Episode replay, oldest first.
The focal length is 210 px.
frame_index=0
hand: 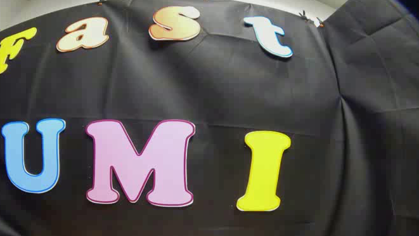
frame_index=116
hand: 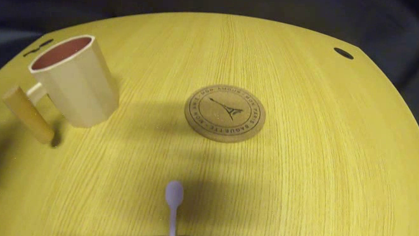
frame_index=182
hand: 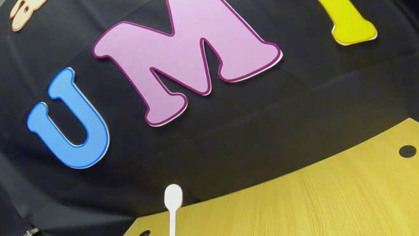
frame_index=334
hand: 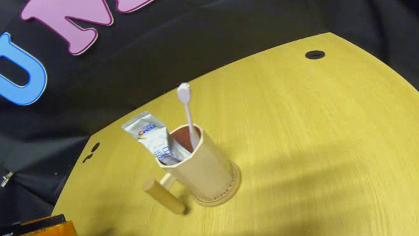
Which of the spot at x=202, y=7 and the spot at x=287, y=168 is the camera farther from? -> spot at x=202, y=7
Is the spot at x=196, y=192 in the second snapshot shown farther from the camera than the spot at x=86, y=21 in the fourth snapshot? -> No
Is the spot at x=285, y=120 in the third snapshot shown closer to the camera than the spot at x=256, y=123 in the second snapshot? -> No
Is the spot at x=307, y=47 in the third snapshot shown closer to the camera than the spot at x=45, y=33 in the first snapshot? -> Yes
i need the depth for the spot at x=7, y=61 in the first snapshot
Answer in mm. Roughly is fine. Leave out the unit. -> 563
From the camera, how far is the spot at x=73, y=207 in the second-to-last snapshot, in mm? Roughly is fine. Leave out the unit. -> 610
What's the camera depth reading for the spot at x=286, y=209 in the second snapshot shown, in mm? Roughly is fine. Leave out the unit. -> 153
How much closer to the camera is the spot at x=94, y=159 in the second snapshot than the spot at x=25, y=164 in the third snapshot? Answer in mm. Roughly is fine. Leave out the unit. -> 387
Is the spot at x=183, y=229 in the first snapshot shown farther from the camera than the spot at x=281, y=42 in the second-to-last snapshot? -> Yes
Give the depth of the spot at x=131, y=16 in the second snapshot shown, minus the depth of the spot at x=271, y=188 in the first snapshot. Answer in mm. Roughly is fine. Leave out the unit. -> -125
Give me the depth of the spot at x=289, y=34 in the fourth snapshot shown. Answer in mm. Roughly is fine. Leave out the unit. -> 548
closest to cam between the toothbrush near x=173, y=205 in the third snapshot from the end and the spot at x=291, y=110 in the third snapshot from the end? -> toothbrush near x=173, y=205 in the third snapshot from the end
